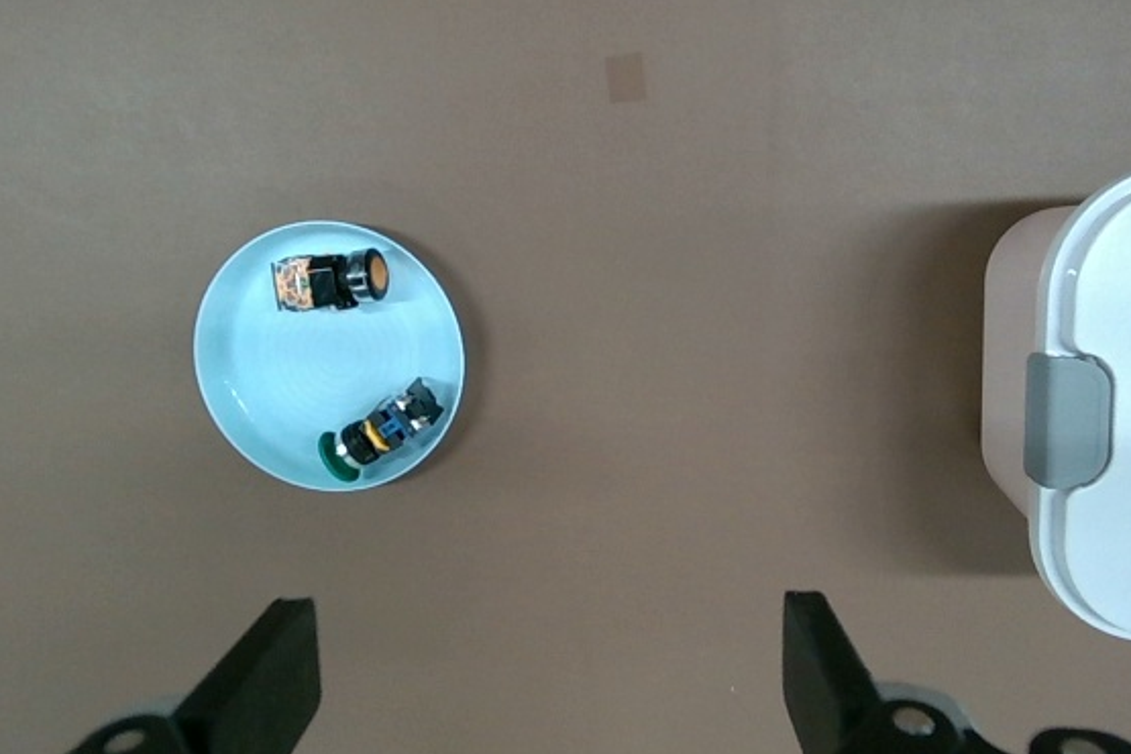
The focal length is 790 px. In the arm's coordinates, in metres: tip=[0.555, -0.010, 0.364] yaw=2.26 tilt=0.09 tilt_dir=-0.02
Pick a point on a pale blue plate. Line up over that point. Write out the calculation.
Pale blue plate: at (284, 378)
Where the gripper would land: (622, 317)
Gap right in the image ≈ -0.235 m
Gap up in the image ≈ -0.040 m
Image right, in the arm's axes = (cos(yaw), sin(yaw)) = (cos(2.26), sin(2.26)) = (-0.636, 0.772)
Image up, in the arm's axes = (-sin(yaw), cos(yaw)) = (-0.772, -0.636)
Move = gap right × image right + gap up × image up = -0.235 × (-0.636, 0.772) + (-0.040) × (-0.772, -0.636) = (0.180, -0.156) m
New position = tip + move = (0.555, -0.010) + (0.180, -0.156) = (0.735, -0.166) m
Length of the move = √(0.180² + (-0.156)²) = 0.238 m
Already lined up (within 0.02 m)? 0.238 ≥ 0.02, so no
